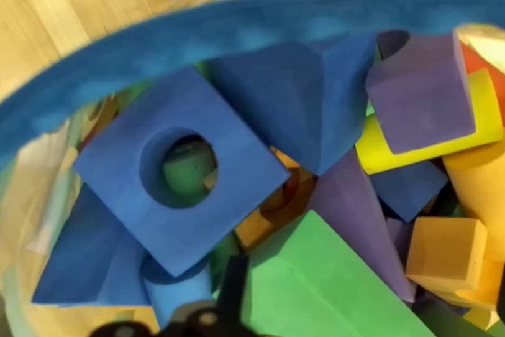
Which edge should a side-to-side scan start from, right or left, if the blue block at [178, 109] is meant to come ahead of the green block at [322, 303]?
left

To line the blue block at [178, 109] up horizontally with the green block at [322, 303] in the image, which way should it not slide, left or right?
left

